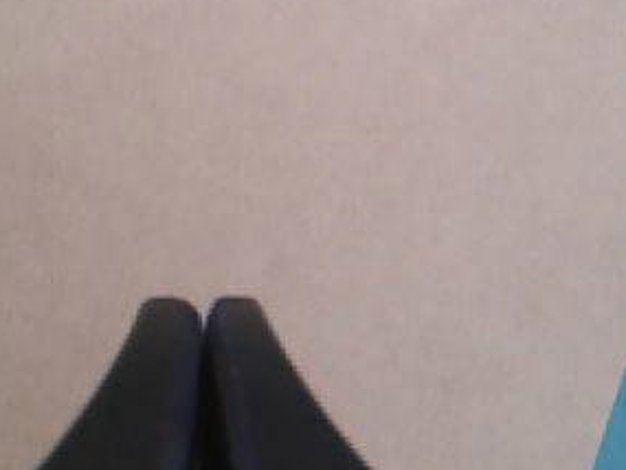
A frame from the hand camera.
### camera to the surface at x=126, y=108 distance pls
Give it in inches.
10.9

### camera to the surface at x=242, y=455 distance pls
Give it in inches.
3.5

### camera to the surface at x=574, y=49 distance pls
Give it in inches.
12.0

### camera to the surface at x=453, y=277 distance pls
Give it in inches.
11.7

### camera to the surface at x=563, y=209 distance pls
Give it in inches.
12.0

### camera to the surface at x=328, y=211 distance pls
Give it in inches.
11.4

